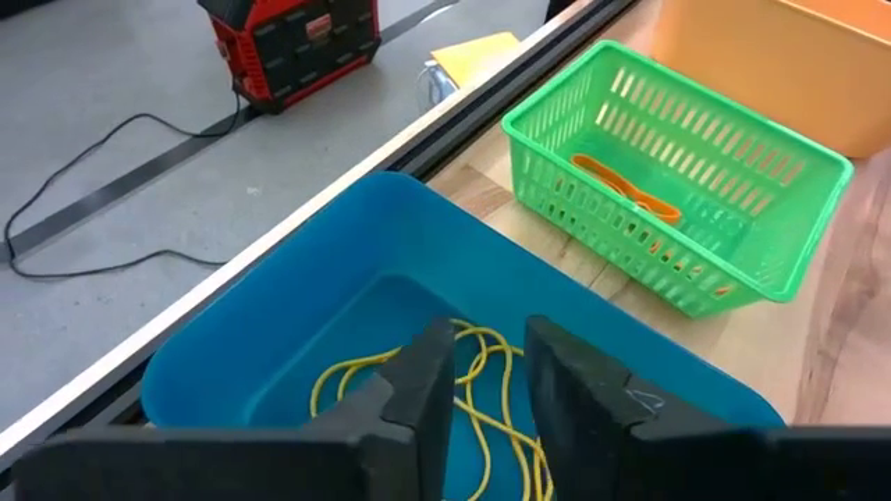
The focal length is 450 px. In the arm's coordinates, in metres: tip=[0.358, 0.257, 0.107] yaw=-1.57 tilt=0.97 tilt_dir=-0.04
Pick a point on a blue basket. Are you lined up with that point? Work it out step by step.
Blue basket: at (394, 262)
Spot straight below the gripper: (460, 441)
Offset right in the picture ≈ -0.033 m
Offset up in the picture ≈ 0.084 m
Picture right, in the arm's axes = (cos(yaw), sin(yaw)) = (cos(-1.57), sin(-1.57)) = (0.001, -1.000)
Picture up, in the arm's axes = (-sin(yaw), cos(yaw)) = (1.000, 0.001)
Move = offset right × picture right + offset up × picture up = -0.033 × (0.001, -1.000) + 0.084 × (1.000, 0.001) = (0.084, 0.033) m
New position = tip + move = (0.358, 0.257) + (0.084, 0.033) = (0.442, 0.290) m
Distance to move = √(0.084² + 0.033²) = 0.090 m
Lined up (within 0.02 m)? 0.090 ≥ 0.02, so no
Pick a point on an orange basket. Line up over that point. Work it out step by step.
Orange basket: at (790, 54)
Spot straight below the gripper: (460, 441)
Offset right in the picture ≈ 0.211 m
Offset up in the picture ≈ 0.223 m
Picture right, in the arm's axes = (cos(yaw), sin(yaw)) = (cos(-1.57), sin(-1.57)) = (0.001, -1.000)
Picture up, in the arm's axes = (-sin(yaw), cos(yaw)) = (1.000, 0.001)
Move = offset right × picture right + offset up × picture up = 0.211 × (0.001, -1.000) + 0.223 × (1.000, 0.001) = (0.223, -0.211) m
New position = tip + move = (0.358, 0.257) + (0.223, -0.211) = (0.581, 0.046) m
Distance to move = √(0.223² + (-0.211)²) = 0.307 m
Lined up before moving (within 0.02 m)? 0.307 ≥ 0.02, so no
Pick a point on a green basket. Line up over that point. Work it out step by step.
Green basket: at (753, 181)
Spot straight below the gripper: (460, 441)
Offset right in the picture ≈ 0.173 m
Offset up in the picture ≈ 0.139 m
Picture right, in the arm's axes = (cos(yaw), sin(yaw)) = (cos(-1.57), sin(-1.57)) = (0.001, -1.000)
Picture up, in the arm's axes = (-sin(yaw), cos(yaw)) = (1.000, 0.001)
Move = offset right × picture right + offset up × picture up = 0.173 × (0.001, -1.000) + 0.139 × (1.000, 0.001) = (0.139, -0.173) m
New position = tip + move = (0.358, 0.257) + (0.139, -0.173) = (0.497, 0.084) m
Distance to move = √(0.139² + (-0.173)²) = 0.222 m
Lined up before moving (within 0.02 m)? 0.222 ≥ 0.02, so no
